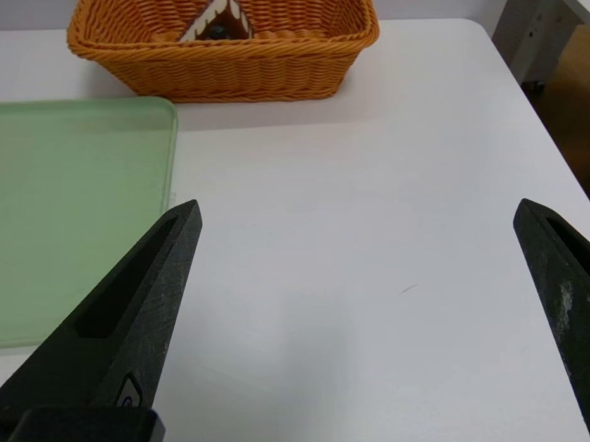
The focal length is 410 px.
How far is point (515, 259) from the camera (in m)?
0.35
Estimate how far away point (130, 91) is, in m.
0.47
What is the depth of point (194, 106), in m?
0.45
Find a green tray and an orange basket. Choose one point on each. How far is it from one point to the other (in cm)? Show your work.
Green tray: at (42, 175), depth ≈ 38.6 cm
Orange basket: at (288, 65), depth ≈ 40.8 cm
Difference across the image ≈ 25.6 cm
Depth difference = 40.8 - 38.6 = 2.2 cm
Total distance = sqrt(difference across the image^2 + depth difference^2) = sqrt(25.6^2 + 2.2^2) = 25.7 cm
